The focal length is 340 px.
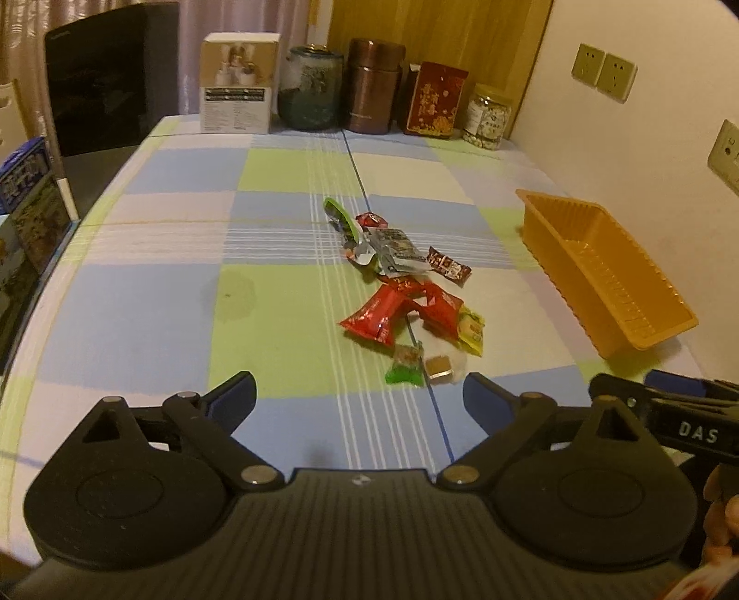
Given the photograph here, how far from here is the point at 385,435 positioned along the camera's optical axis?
9.30 inches

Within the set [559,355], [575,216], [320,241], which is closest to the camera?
[559,355]

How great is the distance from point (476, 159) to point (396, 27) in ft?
1.094

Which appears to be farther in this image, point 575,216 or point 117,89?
point 117,89

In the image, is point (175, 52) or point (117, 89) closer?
point (117, 89)

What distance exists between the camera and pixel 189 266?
1.050 ft

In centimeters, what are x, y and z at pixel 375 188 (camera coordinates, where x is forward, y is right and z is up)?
(48.9, 2.4, 15.2)

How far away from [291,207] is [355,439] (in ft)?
0.966

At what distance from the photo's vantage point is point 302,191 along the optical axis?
1.471 feet

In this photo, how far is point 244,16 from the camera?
1036 mm

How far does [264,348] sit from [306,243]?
144 mm

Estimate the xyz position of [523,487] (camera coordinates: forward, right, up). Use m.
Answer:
(0.053, 0.031, -0.037)

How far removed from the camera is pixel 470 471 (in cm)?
6.0

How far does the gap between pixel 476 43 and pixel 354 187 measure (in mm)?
511

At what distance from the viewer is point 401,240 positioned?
1.159ft

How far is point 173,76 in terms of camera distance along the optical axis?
2.348ft

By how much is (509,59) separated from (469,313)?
70.5 cm

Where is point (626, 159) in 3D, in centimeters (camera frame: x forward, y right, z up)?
(45.9, 49.3, 24.6)

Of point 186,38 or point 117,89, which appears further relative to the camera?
point 186,38

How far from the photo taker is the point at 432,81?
0.579 m

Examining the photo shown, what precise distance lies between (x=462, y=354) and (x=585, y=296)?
0.558 ft

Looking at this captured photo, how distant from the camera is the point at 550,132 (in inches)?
25.60

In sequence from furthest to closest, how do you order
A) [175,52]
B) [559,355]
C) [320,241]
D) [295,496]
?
[175,52], [320,241], [559,355], [295,496]
